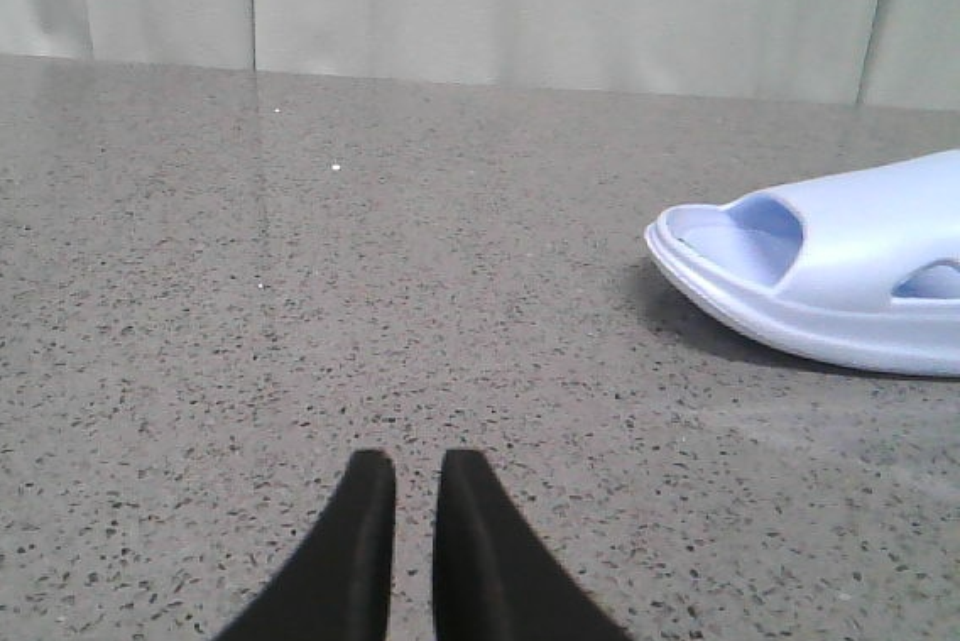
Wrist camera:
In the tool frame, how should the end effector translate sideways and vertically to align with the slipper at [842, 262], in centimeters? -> right: 14 centimeters; down: 2 centimeters
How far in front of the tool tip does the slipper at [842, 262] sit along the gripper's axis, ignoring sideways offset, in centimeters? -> 16 centimeters
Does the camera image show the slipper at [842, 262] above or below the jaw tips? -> above
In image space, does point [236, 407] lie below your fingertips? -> no
